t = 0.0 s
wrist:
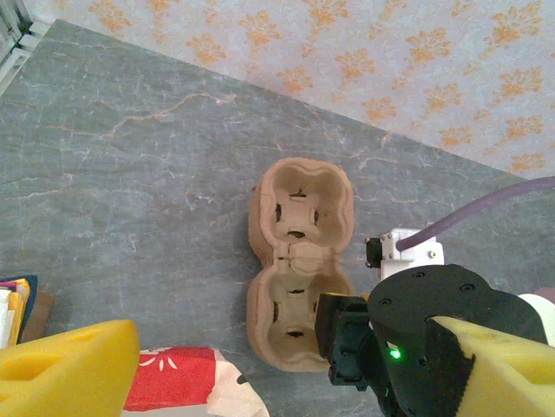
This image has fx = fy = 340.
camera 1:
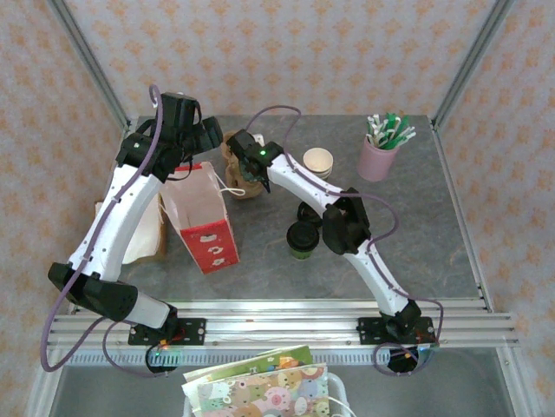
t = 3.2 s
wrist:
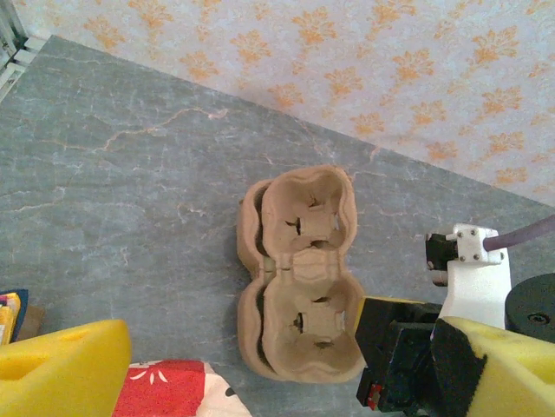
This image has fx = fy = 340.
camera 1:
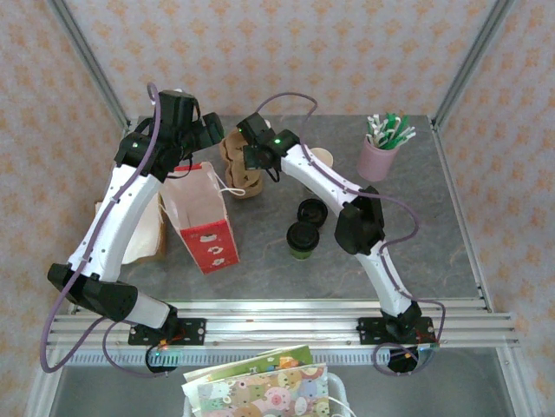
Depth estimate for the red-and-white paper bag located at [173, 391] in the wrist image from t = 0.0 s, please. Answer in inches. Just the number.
6.2

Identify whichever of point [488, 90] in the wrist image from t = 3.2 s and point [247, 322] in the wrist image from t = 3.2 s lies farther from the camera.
point [488, 90] in the wrist image from t = 3.2 s

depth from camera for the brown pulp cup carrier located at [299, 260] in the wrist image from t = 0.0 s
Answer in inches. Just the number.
13.6

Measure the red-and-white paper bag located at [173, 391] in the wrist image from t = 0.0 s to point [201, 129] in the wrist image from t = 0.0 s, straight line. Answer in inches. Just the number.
15.6

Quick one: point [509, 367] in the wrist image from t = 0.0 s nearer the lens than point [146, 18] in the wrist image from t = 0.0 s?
Yes.

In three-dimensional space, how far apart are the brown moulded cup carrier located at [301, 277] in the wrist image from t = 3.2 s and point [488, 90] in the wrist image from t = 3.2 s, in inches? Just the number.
14.8

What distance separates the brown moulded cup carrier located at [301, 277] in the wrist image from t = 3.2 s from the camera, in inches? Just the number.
14.0

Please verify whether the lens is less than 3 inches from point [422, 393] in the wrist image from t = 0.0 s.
No.

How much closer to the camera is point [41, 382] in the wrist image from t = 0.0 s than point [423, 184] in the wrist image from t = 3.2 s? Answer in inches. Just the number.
20.9

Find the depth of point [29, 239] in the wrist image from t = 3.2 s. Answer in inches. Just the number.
15.5

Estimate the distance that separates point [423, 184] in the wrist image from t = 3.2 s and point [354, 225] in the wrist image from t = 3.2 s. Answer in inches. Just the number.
11.7

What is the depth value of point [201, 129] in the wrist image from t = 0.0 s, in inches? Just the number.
19.5

